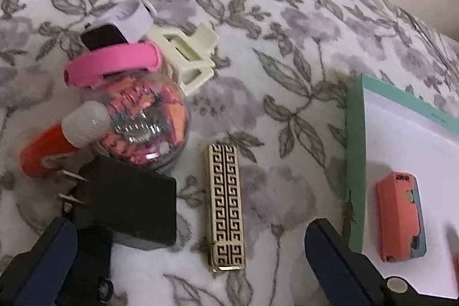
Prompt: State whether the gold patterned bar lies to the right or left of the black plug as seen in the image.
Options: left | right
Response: right

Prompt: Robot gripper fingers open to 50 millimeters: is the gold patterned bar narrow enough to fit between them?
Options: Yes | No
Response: Yes

